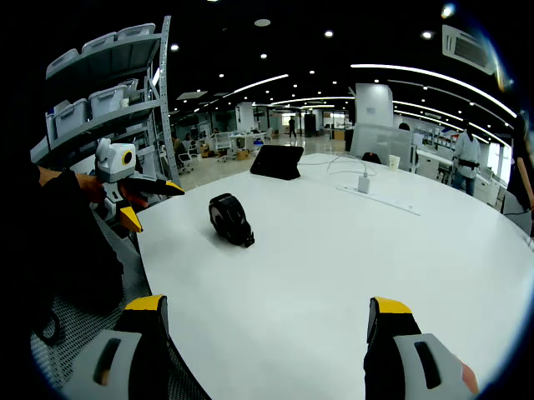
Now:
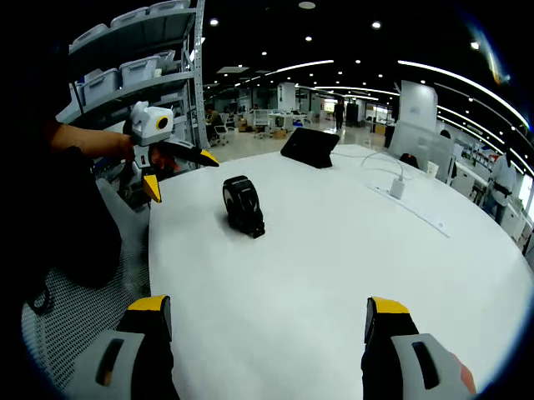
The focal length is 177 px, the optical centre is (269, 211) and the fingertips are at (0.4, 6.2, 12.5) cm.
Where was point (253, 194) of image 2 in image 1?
[239, 208]
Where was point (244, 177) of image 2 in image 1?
[229, 194]
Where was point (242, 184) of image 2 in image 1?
[228, 200]
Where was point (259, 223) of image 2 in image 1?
[248, 234]
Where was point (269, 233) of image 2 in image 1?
[258, 242]
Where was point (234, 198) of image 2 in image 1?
[223, 214]
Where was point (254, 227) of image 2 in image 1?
[245, 238]
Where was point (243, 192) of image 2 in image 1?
[231, 206]
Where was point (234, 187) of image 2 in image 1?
[222, 203]
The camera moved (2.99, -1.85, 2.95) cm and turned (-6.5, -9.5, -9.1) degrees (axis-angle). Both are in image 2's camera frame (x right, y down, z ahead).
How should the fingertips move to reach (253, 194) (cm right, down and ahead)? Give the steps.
Match in image 1: (239, 208)
Lens distortion: small
Corrected for the turn = (239, 208) rotated by (6.5, 9.5, 9.1) degrees = (271, 186)
Disparity in x = 271 - 253 = 18 px
Pixels from centre = 271 - 269 = 2 px
Depth = (focal length * move right - pixels from centre * move ahead) / disparity = (177 * 2.99 - 2 * 2.95) / 18 = (529.23 - 5.9) / 18 = 523.33 / 18 = 29.1 cm
Right of the camera = (x - centre x) * depth / focal length = (253 - 269) * 29.1 / 177 = -2.6 cm
Down from the camera = (y - centre y) * depth / focal length = (194 - 211) * 29.1 / 177 = -2.8 cm
From the fingertips = (right, down, depth) - fingertips = (-2.6, -2.8, 29.1) - (0.4, 6.2, 12.5) = (-3.0, -9.0, 16.6) cm
Between the fingers? no
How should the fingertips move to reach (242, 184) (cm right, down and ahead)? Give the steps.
Match in image 1: (228, 200)
Lens distortion: small
Corrected for the turn = (228, 200) rotated by (6.5, 9.5, 9.1) degrees = (261, 176)
Disparity in x = 261 - 242 = 19 px
Pixels from centre = 261 - 269 = -8 px
Depth = (focal length * move right - pixels from centre * move ahead) / disparity = (177 * 2.99 - (-8) * 2.95) / 19 = (529.23 - (-23.6)) / 19 = 552.83 / 19 = 29.1 cm
Right of the camera ~ -4.5 cm
Down from the camera ~ -4.6 cm
From the fingertips = (right, down, depth) - fingertips = (-4.5, -4.6, 29.1) - (0.4, 6.2, 12.5) = (-4.9, -10.8, 16.6) cm
Between the fingers? no
